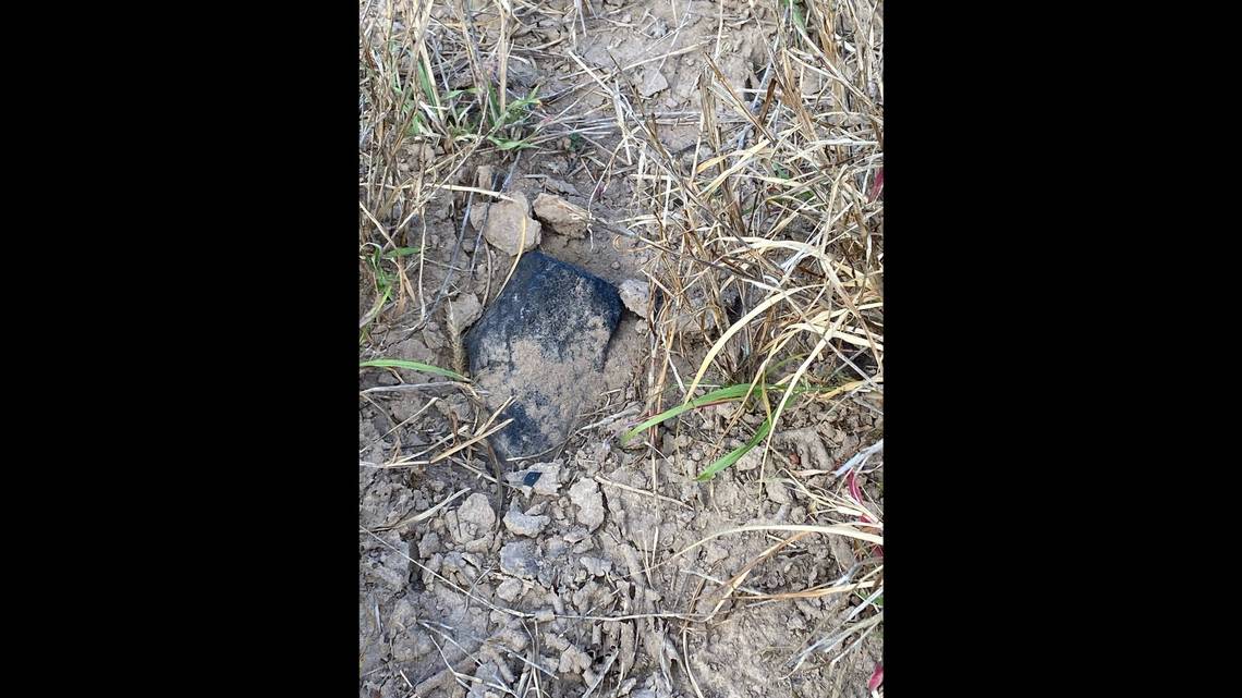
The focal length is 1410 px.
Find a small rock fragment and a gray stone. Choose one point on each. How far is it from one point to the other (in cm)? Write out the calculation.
Small rock fragment: pixel (508, 223), depth ≈ 100.5 cm
Gray stone: pixel (543, 351), depth ≈ 94.4 cm
Difference across the image ≈ 9.5 cm
Depth difference = 100.5 - 94.4 = 6.1 cm
Distance = √(difference across the image² + depth difference²) = √(9.5² + 6.1²) = 11.3 cm
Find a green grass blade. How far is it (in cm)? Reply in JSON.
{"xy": [691, 405], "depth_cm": 87.6}
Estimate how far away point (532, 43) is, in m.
1.13
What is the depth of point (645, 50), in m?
1.12
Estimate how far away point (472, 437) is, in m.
0.93
